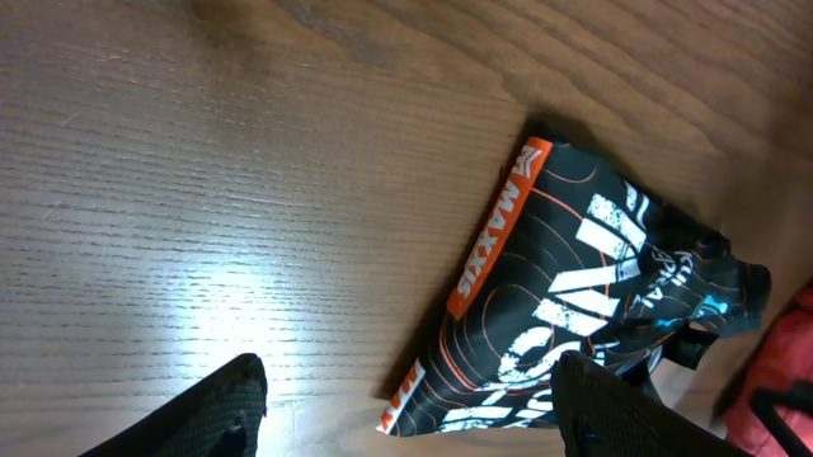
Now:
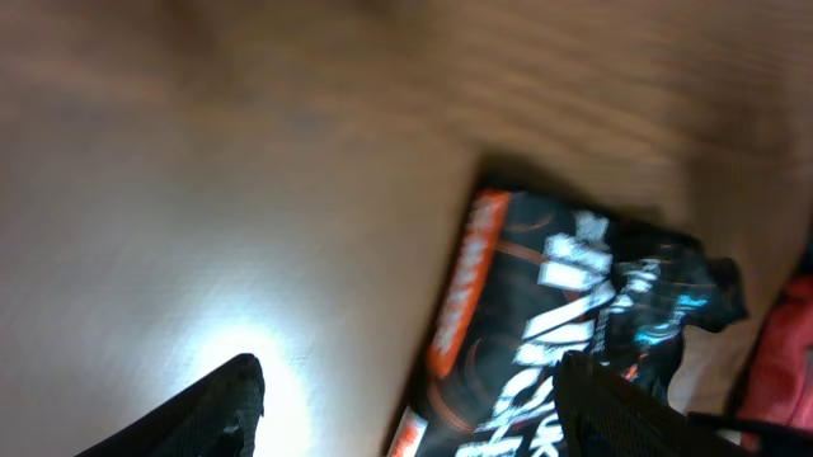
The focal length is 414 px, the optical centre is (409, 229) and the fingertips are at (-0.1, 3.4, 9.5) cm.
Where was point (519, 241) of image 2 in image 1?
[556, 192]
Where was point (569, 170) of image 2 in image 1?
[620, 145]
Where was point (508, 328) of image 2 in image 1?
[533, 279]
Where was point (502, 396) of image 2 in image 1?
[510, 351]
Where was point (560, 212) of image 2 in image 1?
[602, 174]
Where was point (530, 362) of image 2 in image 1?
[547, 319]
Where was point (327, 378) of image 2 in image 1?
[340, 317]
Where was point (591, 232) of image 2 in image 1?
[629, 204]
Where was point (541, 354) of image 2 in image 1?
[559, 314]
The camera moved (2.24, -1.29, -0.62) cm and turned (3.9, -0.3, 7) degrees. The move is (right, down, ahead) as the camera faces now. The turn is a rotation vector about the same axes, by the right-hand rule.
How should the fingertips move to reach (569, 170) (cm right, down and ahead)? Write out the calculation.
In image 1: (620, 145)
Lens distortion: small
Without the rotation = (620, 145) rotated by (-3.9, 0.3, -7) degrees = (610, 149)
Shift in x = 610 - 569 = 41 px
Pixels from centre = 610 - 409 = 201 px
Depth = (focal length · move right - pixels from centre · move ahead) / shift = (414 · 2.24 - 201 · (-0.62)) / 41 = (927.36 - (-124.62)) / 41 = 1051.98 / 41 = 25.7 cm
Right of the camera = (x - centre x) · depth / focal length = (569 - 409) · 25.7 / 414 = 9.9 cm
Down from the camera = (y - centre y) · depth / focal length = (170 - 229) · 25.7 / 414 = -3.7 cm
From the fingertips = (right, down, depth) - fingertips = (9.9, -3.7, 25.7) - (-0.1, 3.4, 9.5) = (10.0, -7.1, 16.2) cm
If I closed now, would that point be between the fingertips? no
